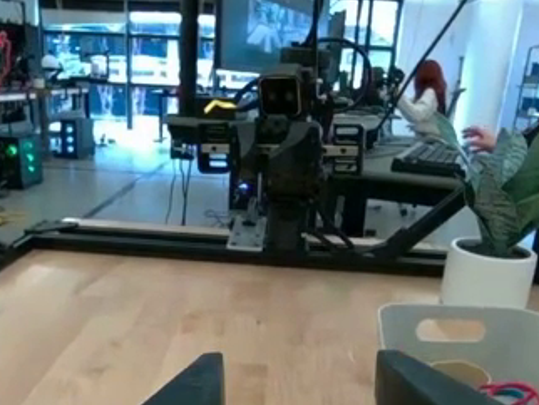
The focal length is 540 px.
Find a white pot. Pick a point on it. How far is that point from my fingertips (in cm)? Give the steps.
Where the fingertips would meet: at (297, 368), depth ≈ 11.0 cm
White pot: at (486, 281), depth ≈ 60.6 cm
Ahead = object depth - fingertip depth = 60.6 - 11.0 = 49.6 cm
Right of the fingertips ≈ 25.8 cm
Down from the fingertips ≈ -1.0 cm
Total distance = √(ahead² + right² + down²) = √(49.6² + 25.8² + (-1.0)²) = 55.9 cm
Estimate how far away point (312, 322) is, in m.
0.584
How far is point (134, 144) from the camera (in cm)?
519.9
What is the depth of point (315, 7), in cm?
147.7
